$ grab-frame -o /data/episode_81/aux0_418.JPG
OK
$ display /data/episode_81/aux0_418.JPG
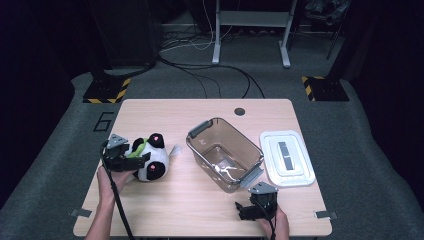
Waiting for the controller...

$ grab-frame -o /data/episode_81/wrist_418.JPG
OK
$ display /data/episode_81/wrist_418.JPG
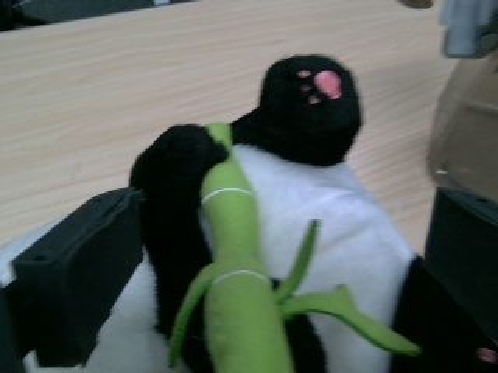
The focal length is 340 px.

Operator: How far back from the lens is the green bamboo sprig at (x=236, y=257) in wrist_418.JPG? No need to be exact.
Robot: Roughly 11cm
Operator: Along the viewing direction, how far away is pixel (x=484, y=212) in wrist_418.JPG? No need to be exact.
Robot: Roughly 8cm
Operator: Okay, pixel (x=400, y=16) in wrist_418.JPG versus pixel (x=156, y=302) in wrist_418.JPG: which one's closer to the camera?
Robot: Pixel (x=156, y=302) in wrist_418.JPG
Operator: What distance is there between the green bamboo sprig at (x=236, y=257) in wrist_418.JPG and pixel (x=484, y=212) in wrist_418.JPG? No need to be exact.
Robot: Roughly 7cm
